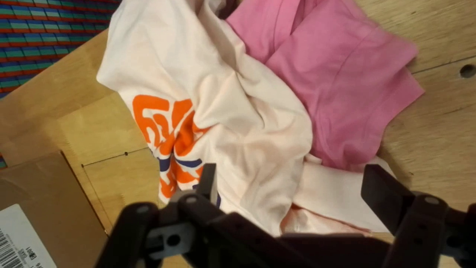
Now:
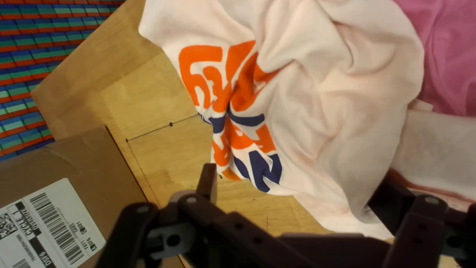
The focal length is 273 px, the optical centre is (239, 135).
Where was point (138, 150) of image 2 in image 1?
[93, 176]
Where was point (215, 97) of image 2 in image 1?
[163, 139]
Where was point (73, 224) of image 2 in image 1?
[23, 250]
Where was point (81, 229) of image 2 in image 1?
[31, 255]
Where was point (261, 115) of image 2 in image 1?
[199, 159]
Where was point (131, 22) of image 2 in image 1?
[91, 61]
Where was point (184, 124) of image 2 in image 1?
[138, 154]
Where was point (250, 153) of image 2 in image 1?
[193, 186]
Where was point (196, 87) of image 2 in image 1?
[148, 127]
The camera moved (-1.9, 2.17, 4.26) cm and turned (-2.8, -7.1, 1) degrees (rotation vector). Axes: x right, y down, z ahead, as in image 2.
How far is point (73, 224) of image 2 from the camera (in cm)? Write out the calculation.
In image 1: (23, 250)
Lens distortion: small
Corrected for the turn = (23, 250) rotated by (2.8, 7.1, -1) degrees = (78, 229)
Disparity in x = 78 − 73 = 5 px, too small to triangulate
Depth by eye ≈ 34.1 cm
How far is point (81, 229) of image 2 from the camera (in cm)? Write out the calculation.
In image 1: (31, 255)
Lens distortion: small
Corrected for the turn = (31, 255) rotated by (2.8, 7.1, -1) degrees = (85, 234)
Disparity in y = 234 − 229 = 5 px, too small to triangulate
Depth by eye ≈ 34.7 cm
